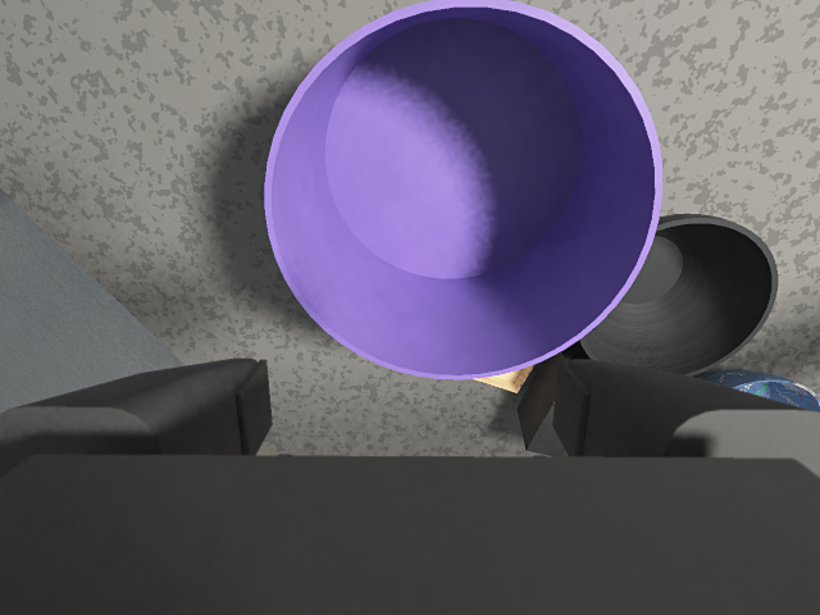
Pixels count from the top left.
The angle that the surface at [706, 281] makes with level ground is 51 deg.
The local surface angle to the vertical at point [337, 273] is 1 deg.
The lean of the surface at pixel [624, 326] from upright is 38 deg.
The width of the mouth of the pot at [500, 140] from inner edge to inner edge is 19cm.
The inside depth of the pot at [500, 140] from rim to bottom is 12cm.
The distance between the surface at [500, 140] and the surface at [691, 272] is 19cm.
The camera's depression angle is 59 deg.
